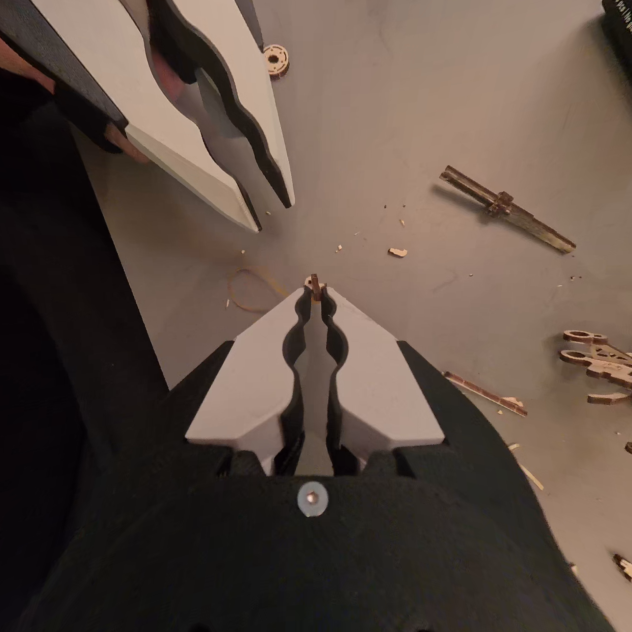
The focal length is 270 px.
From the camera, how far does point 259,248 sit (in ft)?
0.591

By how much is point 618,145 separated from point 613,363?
0.451 feet

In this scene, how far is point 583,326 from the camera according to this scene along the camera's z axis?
16.3 cm

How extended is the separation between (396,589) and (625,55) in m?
0.292

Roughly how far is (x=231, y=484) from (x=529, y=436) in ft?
0.620

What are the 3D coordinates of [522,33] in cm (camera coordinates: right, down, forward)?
(13.5, -18.4, 17.3)

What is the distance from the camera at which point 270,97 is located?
12.6 centimetres

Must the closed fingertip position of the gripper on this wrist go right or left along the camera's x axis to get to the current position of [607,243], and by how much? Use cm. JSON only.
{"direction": "right", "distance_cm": 18.0}

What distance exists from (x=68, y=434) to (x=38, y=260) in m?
0.123

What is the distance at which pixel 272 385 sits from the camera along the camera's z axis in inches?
3.04

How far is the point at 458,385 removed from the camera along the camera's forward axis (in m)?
0.166

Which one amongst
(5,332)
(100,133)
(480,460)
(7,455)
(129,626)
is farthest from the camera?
(5,332)

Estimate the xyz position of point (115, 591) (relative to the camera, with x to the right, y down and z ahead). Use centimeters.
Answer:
(-3.0, 4.1, 3.9)

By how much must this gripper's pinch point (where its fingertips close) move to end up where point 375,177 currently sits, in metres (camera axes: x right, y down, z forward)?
(0.039, -0.077, 0.024)

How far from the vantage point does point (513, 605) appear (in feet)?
0.126

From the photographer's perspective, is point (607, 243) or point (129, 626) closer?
point (129, 626)

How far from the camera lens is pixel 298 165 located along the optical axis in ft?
0.592

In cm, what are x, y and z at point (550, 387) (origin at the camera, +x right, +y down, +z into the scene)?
(14.4, 4.4, 16.3)

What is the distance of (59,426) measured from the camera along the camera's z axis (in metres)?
0.172

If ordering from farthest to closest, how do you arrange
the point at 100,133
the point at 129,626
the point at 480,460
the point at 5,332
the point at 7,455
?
the point at 5,332 → the point at 7,455 → the point at 100,133 → the point at 480,460 → the point at 129,626

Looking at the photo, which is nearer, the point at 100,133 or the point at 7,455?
the point at 100,133

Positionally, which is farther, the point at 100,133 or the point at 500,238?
the point at 500,238

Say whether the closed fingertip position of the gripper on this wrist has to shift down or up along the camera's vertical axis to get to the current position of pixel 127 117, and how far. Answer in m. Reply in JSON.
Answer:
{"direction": "up", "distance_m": 0.061}

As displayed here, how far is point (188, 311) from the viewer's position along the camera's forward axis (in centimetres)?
18.1

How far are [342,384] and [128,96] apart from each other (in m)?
0.132

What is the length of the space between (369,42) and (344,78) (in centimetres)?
2.9

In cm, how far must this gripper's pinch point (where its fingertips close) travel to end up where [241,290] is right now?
5.8
